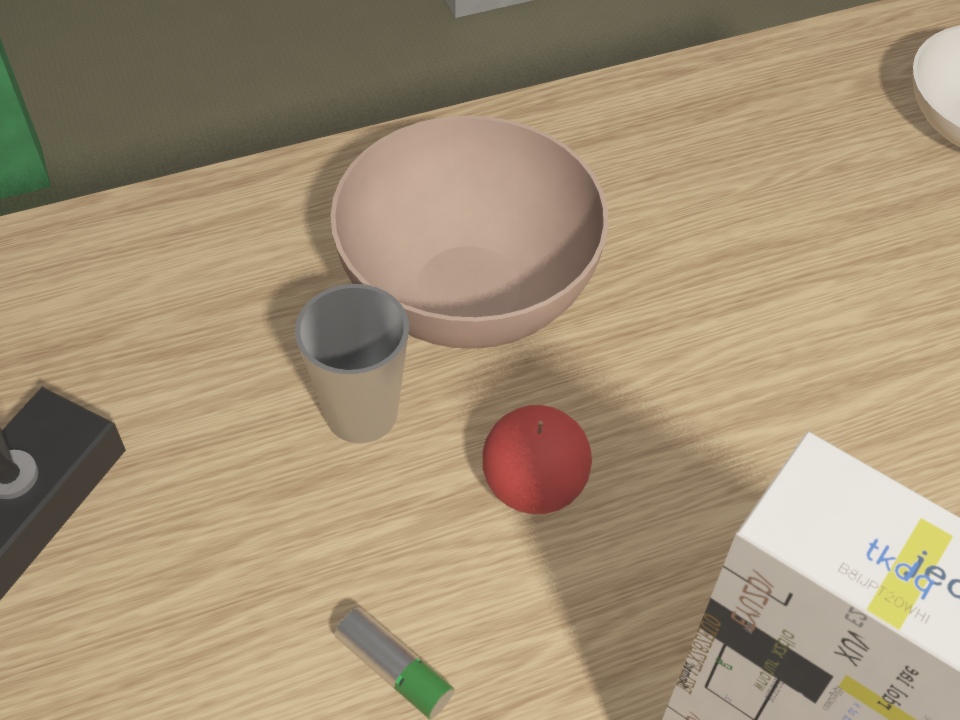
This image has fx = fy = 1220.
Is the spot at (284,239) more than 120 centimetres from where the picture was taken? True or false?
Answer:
False.
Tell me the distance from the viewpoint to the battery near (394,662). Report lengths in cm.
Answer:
64.9 centimetres.
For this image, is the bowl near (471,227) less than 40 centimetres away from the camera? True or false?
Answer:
False.
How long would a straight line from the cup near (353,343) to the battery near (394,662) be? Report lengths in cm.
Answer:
20.0 centimetres.
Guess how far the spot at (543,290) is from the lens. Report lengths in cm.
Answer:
81.4 centimetres.
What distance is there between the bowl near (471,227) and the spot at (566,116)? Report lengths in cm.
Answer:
14.2 centimetres.
